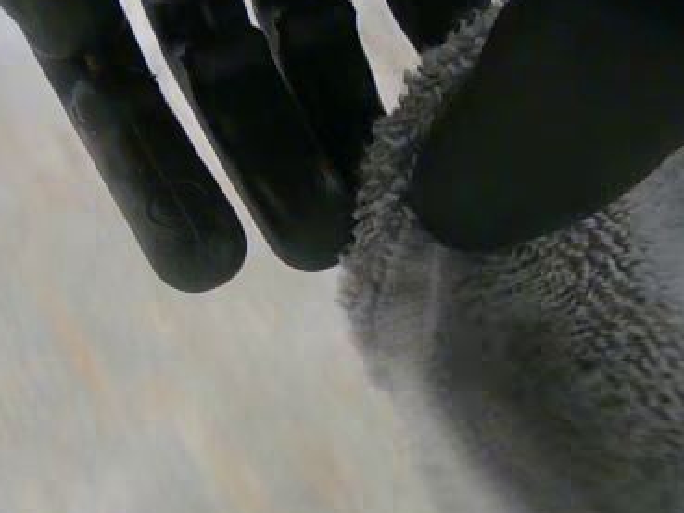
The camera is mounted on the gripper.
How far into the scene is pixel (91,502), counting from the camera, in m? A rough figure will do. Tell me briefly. Seen from the camera, pixel (91,502) lies at a depth of 0.53 metres.
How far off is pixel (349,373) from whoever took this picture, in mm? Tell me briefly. Measured from the camera, pixel (349,373) is 546 millimetres away.
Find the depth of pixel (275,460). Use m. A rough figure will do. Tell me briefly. The camera sees pixel (275,460) at a depth of 0.53 metres.
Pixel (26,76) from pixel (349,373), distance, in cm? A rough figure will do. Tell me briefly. The direct distance between pixel (26,76) and pixel (349,373) works out to 37 centimetres.
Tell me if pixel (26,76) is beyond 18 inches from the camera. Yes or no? yes
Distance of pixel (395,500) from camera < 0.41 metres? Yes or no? no
